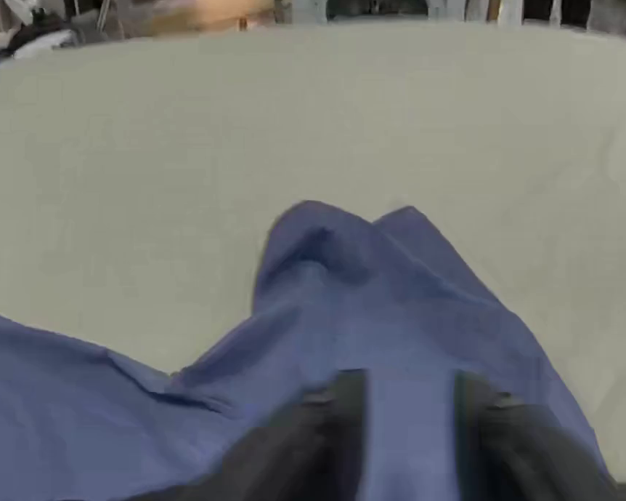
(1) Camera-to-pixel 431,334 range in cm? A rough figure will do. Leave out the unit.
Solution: 20
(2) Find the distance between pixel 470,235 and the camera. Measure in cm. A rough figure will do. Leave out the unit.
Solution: 30
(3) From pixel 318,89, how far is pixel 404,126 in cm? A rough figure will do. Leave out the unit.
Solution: 15
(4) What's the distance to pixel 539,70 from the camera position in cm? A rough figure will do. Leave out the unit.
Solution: 53
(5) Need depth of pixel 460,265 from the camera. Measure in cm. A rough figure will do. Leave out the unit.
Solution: 26
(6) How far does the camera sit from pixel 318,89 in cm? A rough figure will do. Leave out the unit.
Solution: 52
